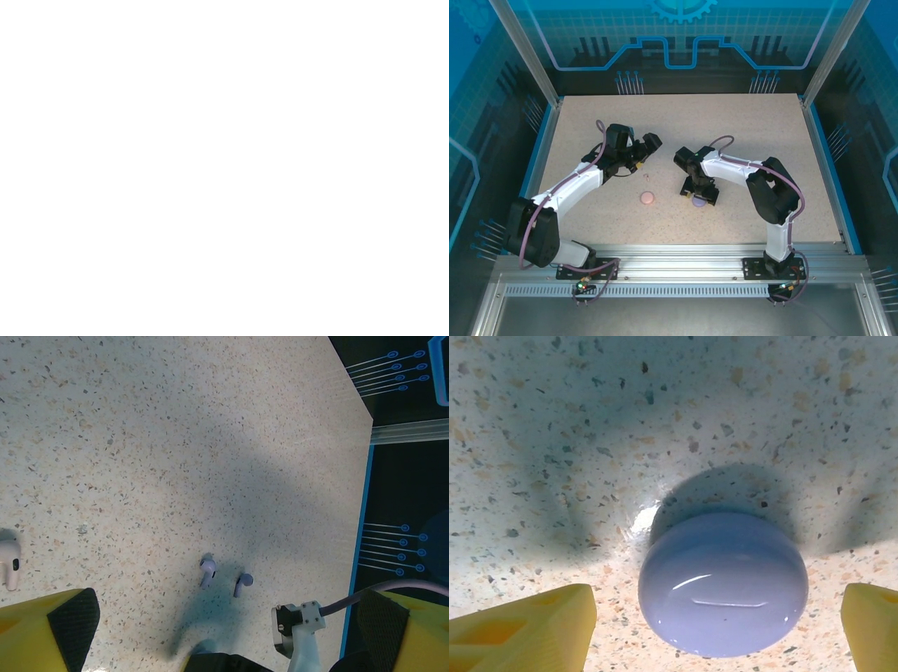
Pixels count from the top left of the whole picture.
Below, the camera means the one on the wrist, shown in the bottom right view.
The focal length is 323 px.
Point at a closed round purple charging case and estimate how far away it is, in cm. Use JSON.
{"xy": [723, 582], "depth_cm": 8.3}
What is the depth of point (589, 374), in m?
0.076
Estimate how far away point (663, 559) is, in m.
0.086
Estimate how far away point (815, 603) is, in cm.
11.6
